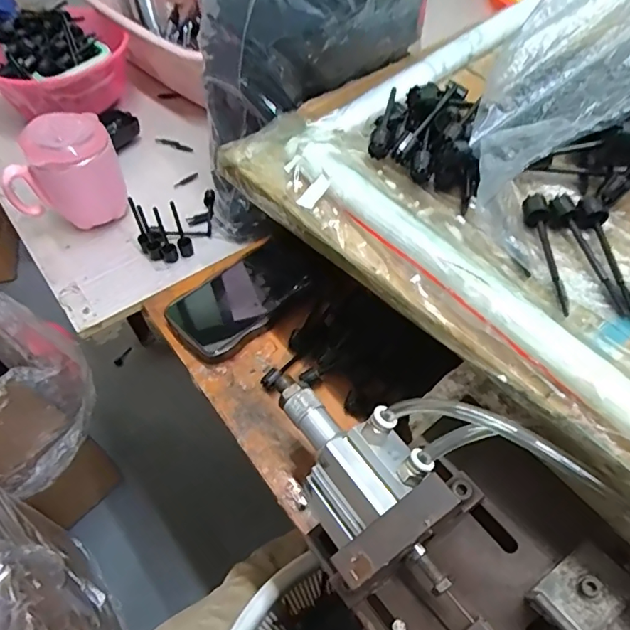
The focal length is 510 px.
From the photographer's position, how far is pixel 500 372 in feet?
0.849

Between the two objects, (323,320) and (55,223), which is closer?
(323,320)

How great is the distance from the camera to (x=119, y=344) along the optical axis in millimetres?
1348

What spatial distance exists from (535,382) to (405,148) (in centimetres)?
17.7

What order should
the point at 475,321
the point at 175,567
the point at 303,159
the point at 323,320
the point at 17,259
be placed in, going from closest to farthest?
the point at 475,321 → the point at 303,159 → the point at 323,320 → the point at 175,567 → the point at 17,259

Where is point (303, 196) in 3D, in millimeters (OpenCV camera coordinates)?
(-8, -78, 351)

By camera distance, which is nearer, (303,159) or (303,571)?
(303,159)

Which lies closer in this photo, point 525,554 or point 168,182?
point 525,554

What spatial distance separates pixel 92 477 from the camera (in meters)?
1.025

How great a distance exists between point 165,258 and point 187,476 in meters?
1.022

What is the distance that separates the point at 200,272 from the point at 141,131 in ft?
0.851

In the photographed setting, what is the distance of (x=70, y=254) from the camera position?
0.524 meters

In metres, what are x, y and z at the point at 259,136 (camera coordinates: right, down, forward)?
(-0.042, -0.134, 0.399)

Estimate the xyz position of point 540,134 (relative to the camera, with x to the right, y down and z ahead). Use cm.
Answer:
(12.4, -9.8, 29.4)

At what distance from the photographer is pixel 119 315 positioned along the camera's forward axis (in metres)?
0.486

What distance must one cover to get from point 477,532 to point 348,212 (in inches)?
8.44

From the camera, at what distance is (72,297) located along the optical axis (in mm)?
495

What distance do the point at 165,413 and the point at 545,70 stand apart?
125.2 centimetres

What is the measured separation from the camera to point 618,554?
27.3 centimetres

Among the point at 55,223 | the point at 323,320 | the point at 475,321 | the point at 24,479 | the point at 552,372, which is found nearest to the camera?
the point at 552,372

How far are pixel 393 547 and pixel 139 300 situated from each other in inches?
13.73

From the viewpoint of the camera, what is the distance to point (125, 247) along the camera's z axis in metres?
0.533

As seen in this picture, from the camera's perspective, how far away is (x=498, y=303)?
26.8 centimetres
